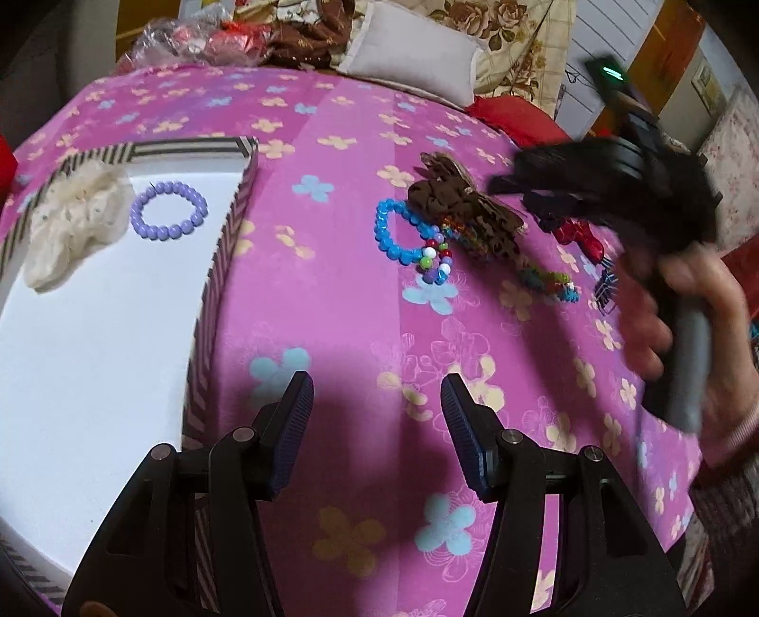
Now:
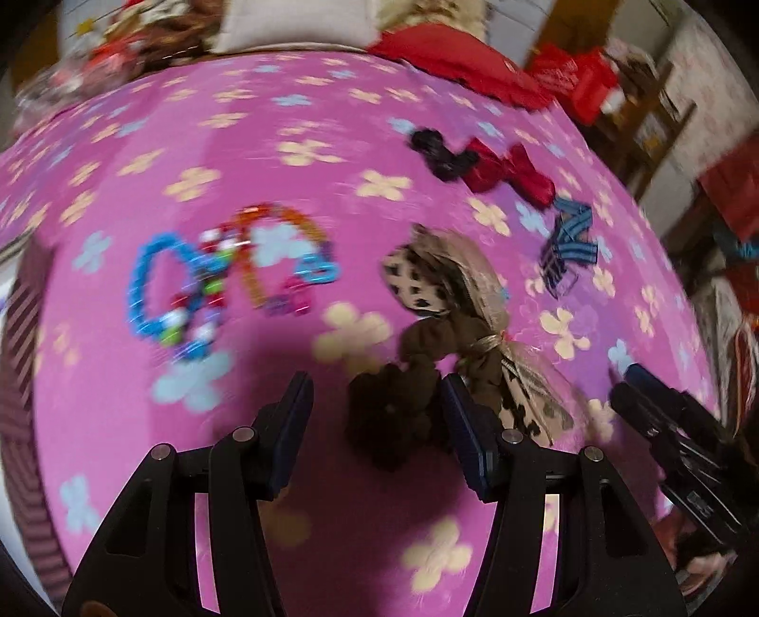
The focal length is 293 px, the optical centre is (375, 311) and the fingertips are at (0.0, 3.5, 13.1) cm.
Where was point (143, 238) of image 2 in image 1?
[371, 196]
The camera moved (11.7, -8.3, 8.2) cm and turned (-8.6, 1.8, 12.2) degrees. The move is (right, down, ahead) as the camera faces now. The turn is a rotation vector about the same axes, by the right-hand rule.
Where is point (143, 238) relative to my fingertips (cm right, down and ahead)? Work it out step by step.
Match in image 1: (371, 196)
Lens distortion: too large to triangulate
Depth ≈ 14.5 cm
Right of the camera ≈ -15.4 cm
Down from the camera ≈ -4.8 cm
From the fingertips = (right, down, depth) - fingertips = (-15.4, -4.8, 14.5) - (0.0, 3.5, 13.1) = (-15.4, -8.3, 1.4) cm
Is that point where the fingertips would close? no
